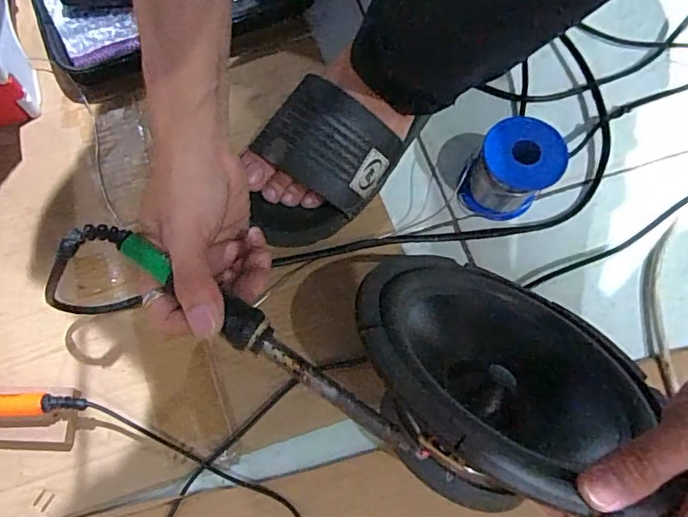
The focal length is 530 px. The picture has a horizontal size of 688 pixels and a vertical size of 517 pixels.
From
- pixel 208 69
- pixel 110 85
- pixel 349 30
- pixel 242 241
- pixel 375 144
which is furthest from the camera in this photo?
pixel 349 30

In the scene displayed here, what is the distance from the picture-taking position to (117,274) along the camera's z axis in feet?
1.427

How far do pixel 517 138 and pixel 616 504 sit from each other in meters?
0.275

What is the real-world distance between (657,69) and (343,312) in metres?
0.386

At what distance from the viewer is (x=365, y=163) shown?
0.437m

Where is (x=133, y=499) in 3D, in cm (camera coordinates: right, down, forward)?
(-16.1, 18.5, 37.8)

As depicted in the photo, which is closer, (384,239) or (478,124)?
(384,239)

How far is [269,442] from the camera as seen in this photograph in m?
0.404

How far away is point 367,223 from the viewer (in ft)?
1.552

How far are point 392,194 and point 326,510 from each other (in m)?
0.268

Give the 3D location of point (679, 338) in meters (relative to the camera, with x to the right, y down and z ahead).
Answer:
(0.262, 0.065, 0.468)

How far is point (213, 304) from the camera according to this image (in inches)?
11.41

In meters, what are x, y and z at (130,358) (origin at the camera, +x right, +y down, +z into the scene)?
(-0.177, 0.083, 0.410)

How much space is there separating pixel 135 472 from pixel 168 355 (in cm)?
9.2

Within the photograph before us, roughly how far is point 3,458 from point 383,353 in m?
0.313

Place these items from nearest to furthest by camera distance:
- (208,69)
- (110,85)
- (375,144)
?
1. (208,69)
2. (375,144)
3. (110,85)

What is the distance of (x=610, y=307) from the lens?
0.478 meters

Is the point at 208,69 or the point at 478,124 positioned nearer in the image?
the point at 208,69

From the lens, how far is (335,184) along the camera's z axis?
1.413 ft

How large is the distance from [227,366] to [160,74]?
22.7cm

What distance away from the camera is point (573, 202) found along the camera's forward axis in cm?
50.4

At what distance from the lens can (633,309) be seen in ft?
1.575

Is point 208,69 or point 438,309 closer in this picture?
point 208,69
